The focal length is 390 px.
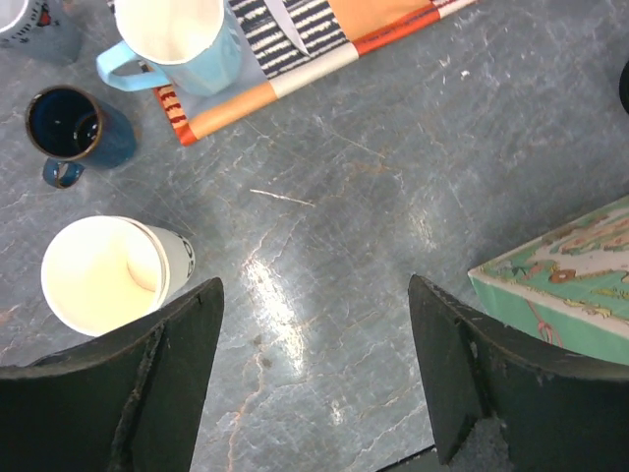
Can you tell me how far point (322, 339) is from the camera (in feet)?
1.350

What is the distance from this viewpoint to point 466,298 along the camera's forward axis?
412 millimetres

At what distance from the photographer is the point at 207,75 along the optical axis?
0.325 metres

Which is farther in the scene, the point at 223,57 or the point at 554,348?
the point at 223,57

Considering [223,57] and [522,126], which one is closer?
[223,57]

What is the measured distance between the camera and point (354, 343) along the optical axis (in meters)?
0.412

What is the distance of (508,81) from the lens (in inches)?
15.91

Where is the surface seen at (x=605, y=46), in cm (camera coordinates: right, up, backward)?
(30.3, 20.2, -40.4)

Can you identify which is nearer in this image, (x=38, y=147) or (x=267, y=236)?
(x=38, y=147)

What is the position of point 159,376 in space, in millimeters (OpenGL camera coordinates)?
(-38, -33, -92)

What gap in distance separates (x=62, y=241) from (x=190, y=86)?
169 mm

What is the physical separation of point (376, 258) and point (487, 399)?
32.9cm

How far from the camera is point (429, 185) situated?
1.335 ft

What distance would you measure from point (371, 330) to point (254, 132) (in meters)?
0.243

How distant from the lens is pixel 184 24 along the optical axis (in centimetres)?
28.5

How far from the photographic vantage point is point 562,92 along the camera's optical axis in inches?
15.96

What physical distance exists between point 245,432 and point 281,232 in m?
0.220
